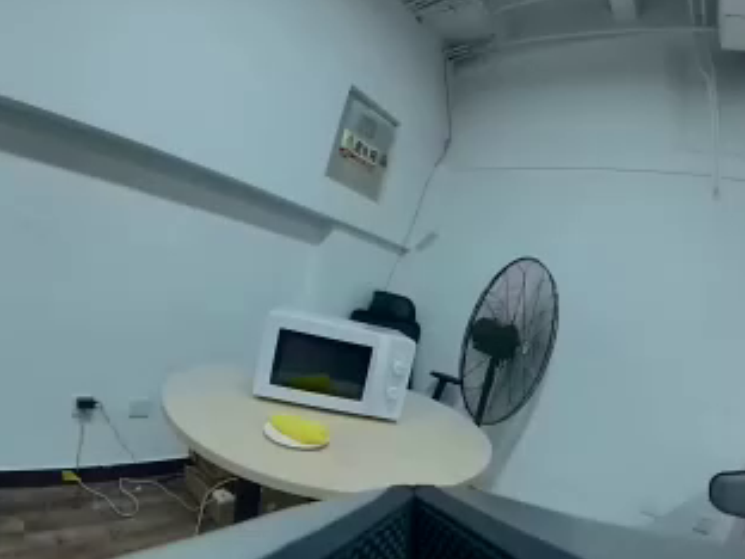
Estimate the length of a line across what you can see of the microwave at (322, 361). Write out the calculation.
True size ≈ 42.5 cm
Opposite edges: (262, 350), (407, 378)
Size in pixels = √((407 − 262)² + (378 − 350)²) = 148 px
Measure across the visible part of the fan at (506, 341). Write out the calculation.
True size ≈ 38.9 cm
Opposite edges: (471, 320), (545, 365)
Size in pixels = √((545 − 471)² + (365 − 320)²) = 87 px
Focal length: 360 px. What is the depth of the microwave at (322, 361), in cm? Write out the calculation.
Depth = focal length × true size / size in pixels = 360 × 42.5 / 148 = 103.4 cm
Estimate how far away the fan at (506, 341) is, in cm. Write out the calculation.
Depth = focal length × true size / size in pixels = 360 × 38.9 / 87 = 161.0 cm
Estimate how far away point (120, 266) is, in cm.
127.3
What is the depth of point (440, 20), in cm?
207.4
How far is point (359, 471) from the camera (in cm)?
71.6
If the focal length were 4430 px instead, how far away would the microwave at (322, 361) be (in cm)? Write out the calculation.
Depth = focal length × true size / size in pixels = 4430 × 42.5 / 148 = 1272.1 cm
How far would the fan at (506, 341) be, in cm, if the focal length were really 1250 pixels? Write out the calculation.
Depth = focal length × true size / size in pixels = 1250 × 38.9 / 87 = 558.9 cm
